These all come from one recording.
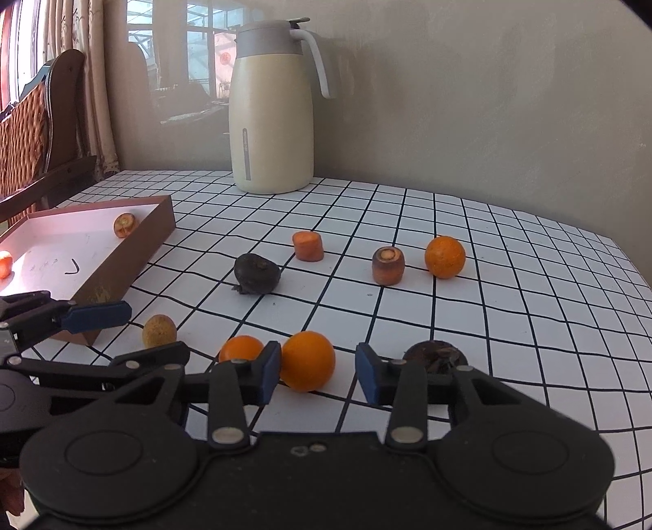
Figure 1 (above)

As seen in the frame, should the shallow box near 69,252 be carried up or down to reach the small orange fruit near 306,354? down
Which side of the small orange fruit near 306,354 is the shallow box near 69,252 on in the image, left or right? left
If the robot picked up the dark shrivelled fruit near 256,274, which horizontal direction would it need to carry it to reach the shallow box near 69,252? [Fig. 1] left
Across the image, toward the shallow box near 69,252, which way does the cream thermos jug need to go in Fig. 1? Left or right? left
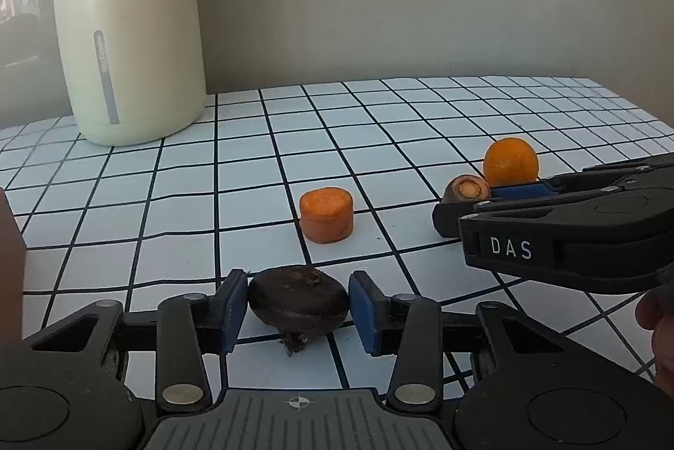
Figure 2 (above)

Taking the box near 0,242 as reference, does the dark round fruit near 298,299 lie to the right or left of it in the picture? right
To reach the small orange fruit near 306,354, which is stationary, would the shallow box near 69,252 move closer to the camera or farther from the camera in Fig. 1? closer
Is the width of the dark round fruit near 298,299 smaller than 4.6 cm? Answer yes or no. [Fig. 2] yes
